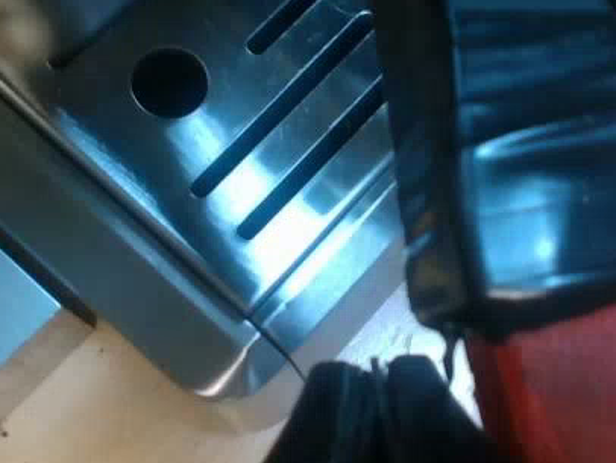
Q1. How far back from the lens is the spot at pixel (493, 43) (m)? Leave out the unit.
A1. 0.092

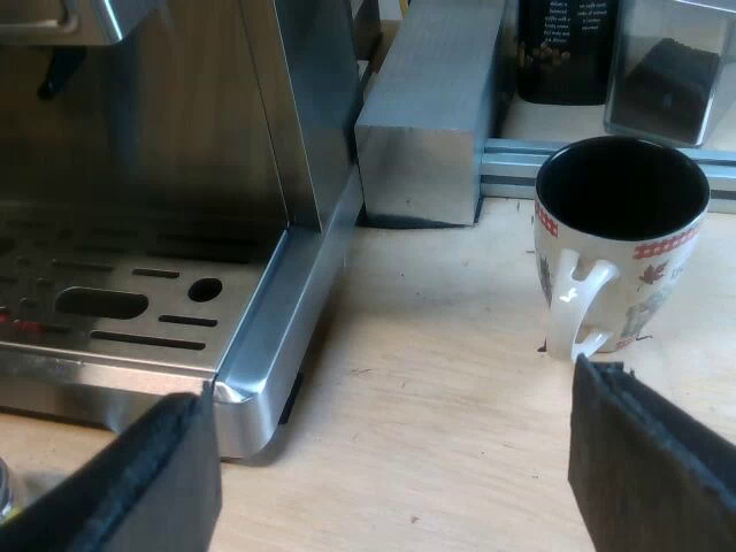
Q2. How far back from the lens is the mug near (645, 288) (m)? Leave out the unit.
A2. 0.343

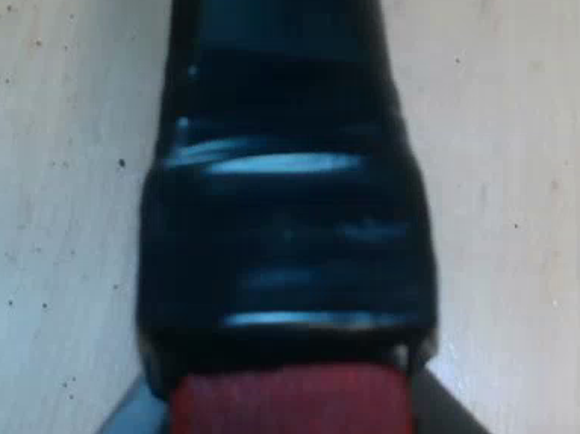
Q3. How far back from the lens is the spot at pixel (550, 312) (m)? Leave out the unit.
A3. 0.229

